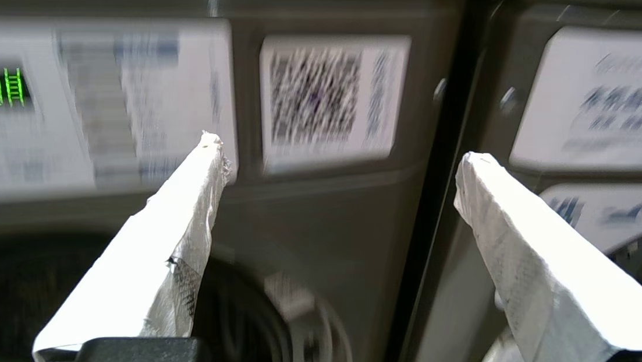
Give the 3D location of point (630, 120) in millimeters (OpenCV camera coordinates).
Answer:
(247, -48, 309)

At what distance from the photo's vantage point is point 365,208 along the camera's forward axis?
332mm

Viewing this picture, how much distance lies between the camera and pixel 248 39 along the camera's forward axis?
0.232m

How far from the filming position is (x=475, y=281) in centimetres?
39.5

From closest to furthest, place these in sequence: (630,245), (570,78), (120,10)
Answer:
(120,10) → (570,78) → (630,245)

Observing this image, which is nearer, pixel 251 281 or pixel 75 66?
pixel 75 66

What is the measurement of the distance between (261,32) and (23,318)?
0.979 ft

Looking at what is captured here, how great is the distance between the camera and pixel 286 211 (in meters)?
0.306

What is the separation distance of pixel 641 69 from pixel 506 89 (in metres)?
0.101

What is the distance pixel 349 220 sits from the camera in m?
0.333

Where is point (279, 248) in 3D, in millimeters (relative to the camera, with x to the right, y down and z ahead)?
(-36, 58, 327)

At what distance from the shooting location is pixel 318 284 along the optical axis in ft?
1.210

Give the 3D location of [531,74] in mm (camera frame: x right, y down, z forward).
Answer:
(153, -78, 281)

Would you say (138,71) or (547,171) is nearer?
(138,71)

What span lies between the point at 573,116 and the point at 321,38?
208 mm

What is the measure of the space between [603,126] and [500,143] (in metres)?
0.081

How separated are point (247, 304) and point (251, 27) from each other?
0.254 meters

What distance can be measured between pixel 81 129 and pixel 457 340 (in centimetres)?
43.9

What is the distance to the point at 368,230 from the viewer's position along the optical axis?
35.1cm

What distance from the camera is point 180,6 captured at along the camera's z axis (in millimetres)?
213

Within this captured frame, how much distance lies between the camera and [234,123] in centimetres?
25.4

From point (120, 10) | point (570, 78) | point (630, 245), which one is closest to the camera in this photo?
point (120, 10)
